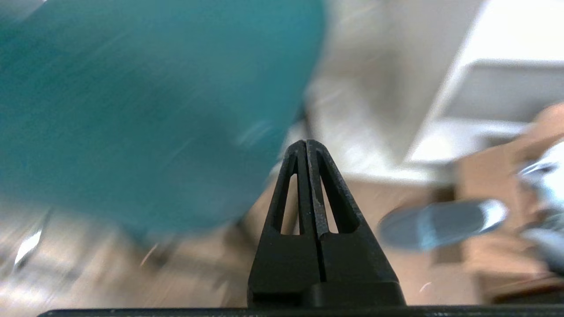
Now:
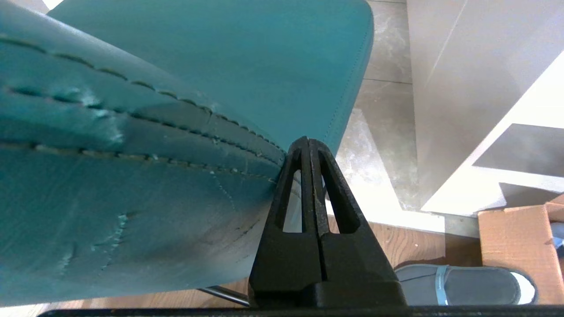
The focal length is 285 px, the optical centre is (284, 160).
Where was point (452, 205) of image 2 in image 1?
[432, 159]
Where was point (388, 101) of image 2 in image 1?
[373, 76]
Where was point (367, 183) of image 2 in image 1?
[356, 149]
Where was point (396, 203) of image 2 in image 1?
[383, 164]
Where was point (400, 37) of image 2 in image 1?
[382, 17]
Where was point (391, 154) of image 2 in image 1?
[377, 122]
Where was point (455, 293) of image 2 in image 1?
[434, 229]
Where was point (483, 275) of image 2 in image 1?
[457, 212]
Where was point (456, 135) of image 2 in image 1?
[428, 91]
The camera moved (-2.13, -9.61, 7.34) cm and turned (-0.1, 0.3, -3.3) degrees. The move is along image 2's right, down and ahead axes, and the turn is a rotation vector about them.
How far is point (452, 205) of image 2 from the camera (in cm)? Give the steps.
Match in image 1: (432, 159)
Lens distortion: small
Corrected for the turn = (432, 159) rotated by (0.1, -0.3, 3.3) degrees = (430, 167)
Parallax in y = 167 - 205 = -38 px
Pixels from centre = 167 - 160 = 7 px
Depth = (focal length · move down - pixels from centre · move ahead) / parallax = (285 · (-9.61) - 7 · 7.34) / (-38) = (-2738.85 - 51.38) / (-38) = -2790.23 / (-38) = 73.4 cm
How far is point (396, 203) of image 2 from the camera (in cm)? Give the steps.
Match in image 1: (383, 164)
Lens distortion: small
Corrected for the turn = (383, 164) rotated by (0.1, -0.3, 3.3) degrees = (381, 169)
Parallax in y = 169 - 203 = -34 px
Pixels from centre = 169 - 160 = 9 px
Depth = (focal length · move down - pixels from centre · move ahead) / parallax = (285 · (-9.61) - 9 · 7.34) / (-34) = (-2738.85 - 66.06) / (-34) = -2804.91 / (-34) = 82.5 cm
